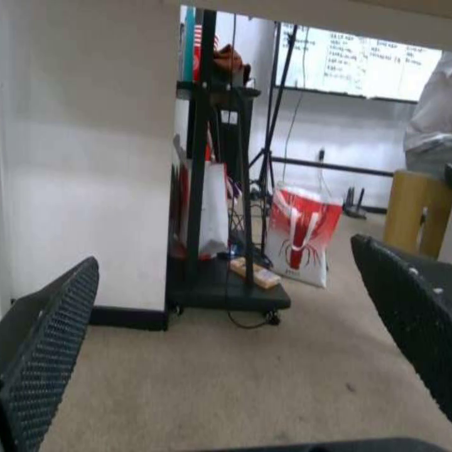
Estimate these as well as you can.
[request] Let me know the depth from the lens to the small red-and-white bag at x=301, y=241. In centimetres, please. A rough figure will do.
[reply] 133
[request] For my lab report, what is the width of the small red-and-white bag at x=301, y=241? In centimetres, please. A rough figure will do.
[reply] 27
